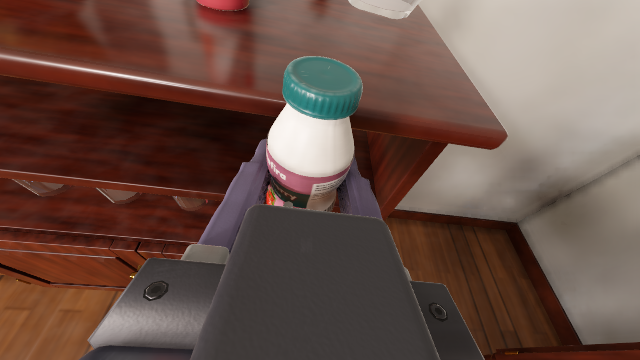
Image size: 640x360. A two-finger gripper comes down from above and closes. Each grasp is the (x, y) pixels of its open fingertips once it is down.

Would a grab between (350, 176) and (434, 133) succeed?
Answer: No

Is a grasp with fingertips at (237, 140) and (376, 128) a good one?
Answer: Yes

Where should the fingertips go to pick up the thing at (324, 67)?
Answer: [[248, 153], [362, 120]]

